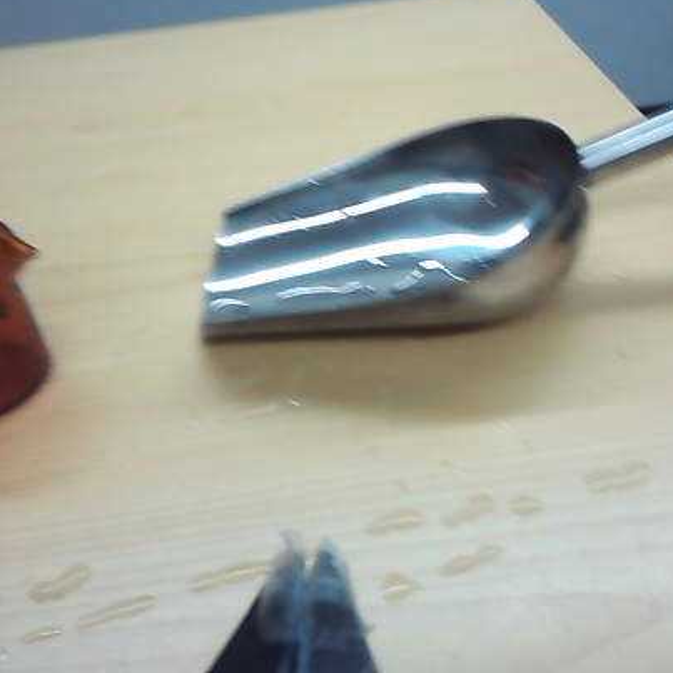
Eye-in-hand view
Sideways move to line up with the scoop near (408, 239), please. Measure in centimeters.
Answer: right by 1.6 centimeters
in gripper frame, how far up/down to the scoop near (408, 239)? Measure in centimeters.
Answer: down by 8.2 centimeters
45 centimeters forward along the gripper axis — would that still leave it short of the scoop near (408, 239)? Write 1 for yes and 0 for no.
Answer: 0
